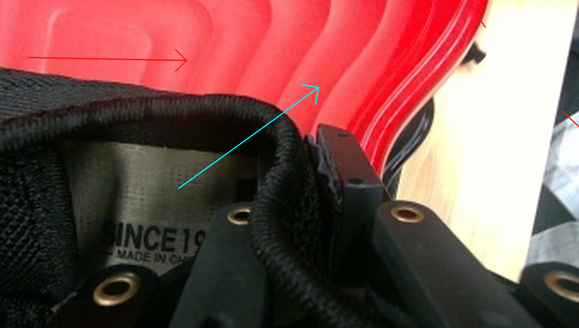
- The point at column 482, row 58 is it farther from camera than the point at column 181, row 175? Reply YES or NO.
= YES
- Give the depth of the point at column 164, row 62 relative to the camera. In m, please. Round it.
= 0.16
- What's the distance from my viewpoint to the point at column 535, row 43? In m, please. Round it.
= 0.44
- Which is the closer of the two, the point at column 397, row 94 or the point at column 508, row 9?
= point at column 397, row 94
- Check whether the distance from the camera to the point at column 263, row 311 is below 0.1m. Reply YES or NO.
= YES
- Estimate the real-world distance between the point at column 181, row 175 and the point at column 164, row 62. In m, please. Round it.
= 0.06
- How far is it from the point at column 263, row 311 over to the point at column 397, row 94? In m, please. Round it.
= 0.13
